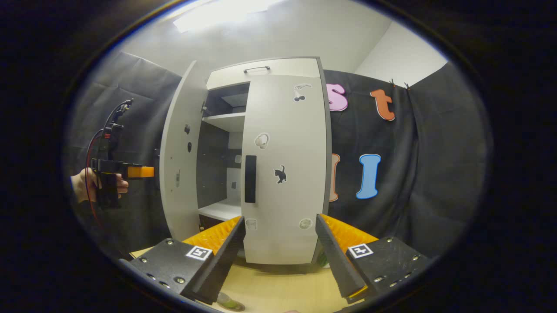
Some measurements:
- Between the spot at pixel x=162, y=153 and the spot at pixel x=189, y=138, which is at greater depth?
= spot at pixel x=189, y=138
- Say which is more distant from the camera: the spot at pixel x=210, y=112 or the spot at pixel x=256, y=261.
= spot at pixel x=210, y=112
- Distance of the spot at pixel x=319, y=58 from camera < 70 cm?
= Yes
